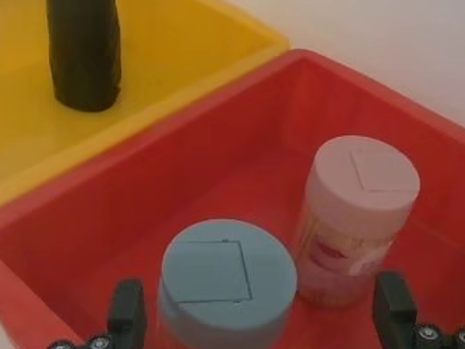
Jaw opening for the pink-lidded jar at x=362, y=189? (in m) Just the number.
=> 0.046
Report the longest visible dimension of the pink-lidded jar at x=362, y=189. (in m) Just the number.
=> 0.095
